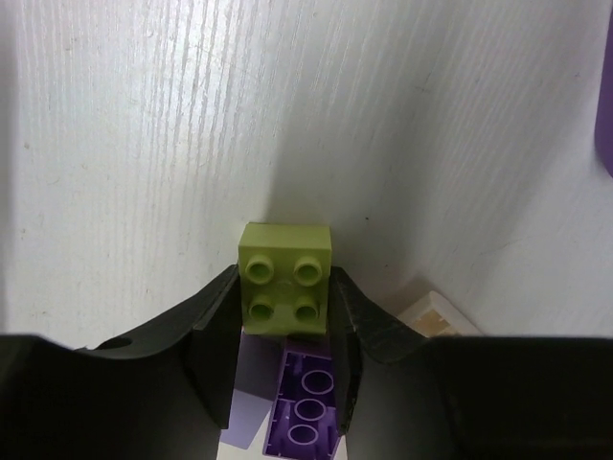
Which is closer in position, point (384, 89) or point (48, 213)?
point (384, 89)

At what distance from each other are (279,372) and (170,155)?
0.090 meters

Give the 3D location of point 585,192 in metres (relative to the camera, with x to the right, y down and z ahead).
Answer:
(0.101, -0.015, 0.131)

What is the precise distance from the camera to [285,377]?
14.3 centimetres

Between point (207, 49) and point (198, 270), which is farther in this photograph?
point (198, 270)

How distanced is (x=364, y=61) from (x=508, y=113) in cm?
5.0

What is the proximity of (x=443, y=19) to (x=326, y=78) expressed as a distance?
39 millimetres

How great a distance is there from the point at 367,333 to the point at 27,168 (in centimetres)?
13.8

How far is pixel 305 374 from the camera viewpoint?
140 millimetres

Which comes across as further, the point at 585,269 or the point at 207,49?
the point at 585,269

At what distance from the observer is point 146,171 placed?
0.450 ft

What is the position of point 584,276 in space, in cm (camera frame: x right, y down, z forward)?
(11.2, 1.7, 14.5)

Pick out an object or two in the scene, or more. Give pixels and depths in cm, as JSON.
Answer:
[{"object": "lime brick", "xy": [284, 273], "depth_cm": 13.2}]

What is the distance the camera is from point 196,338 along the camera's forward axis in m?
0.081

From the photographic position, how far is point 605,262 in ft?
0.467

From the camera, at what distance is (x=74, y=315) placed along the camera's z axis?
167 mm

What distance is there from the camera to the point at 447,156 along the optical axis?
0.423 ft

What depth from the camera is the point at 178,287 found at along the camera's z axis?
0.158 metres
